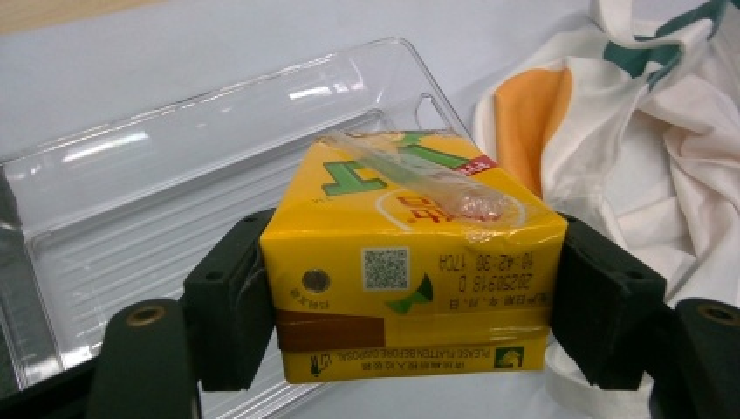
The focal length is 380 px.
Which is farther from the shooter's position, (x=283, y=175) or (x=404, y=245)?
(x=283, y=175)

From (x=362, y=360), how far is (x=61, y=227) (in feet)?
0.812

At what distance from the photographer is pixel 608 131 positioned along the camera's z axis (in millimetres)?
230

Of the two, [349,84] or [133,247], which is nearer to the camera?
[133,247]

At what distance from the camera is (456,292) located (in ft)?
0.261

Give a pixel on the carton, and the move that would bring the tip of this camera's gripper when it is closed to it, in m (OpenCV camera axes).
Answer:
(411,254), offset (-0.001, 0.001, -0.037)

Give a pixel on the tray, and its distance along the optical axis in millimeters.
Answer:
(131, 201), 251 millimeters

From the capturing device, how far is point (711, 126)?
29.5 centimetres

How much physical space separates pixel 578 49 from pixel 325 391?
36.7 centimetres

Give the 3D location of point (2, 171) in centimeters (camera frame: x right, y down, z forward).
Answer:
(-23.6, -2.4, 24.1)

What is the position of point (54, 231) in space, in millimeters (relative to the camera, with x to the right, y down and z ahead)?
(-199, 14, 237)

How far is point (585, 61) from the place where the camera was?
292 mm

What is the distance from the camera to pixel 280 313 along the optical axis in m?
0.082

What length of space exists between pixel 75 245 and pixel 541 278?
0.272 m

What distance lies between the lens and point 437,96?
1.056ft

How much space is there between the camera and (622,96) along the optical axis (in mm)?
254

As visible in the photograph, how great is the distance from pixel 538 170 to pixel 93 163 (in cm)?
31.1

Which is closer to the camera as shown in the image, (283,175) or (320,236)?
(320,236)

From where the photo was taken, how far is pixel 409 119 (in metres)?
0.310
